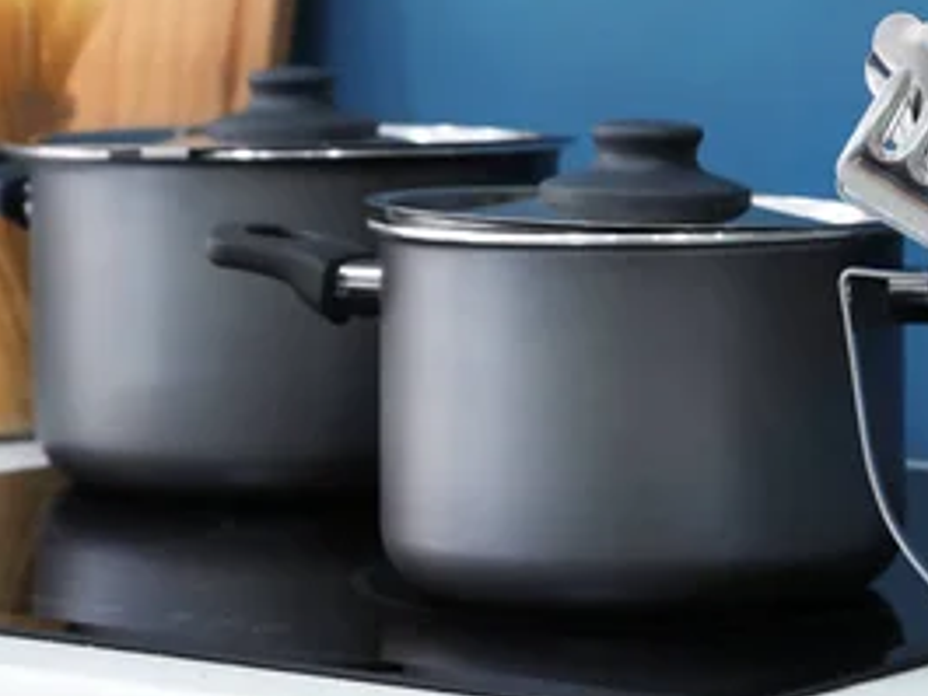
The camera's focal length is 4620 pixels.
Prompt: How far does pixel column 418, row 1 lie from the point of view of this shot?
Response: approximately 7.9ft

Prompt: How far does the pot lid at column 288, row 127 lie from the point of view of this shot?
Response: approximately 6.6ft

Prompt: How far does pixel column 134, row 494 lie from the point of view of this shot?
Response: approximately 6.6ft

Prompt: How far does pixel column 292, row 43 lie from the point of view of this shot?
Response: approximately 8.1ft

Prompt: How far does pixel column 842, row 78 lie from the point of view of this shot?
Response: approximately 7.3ft

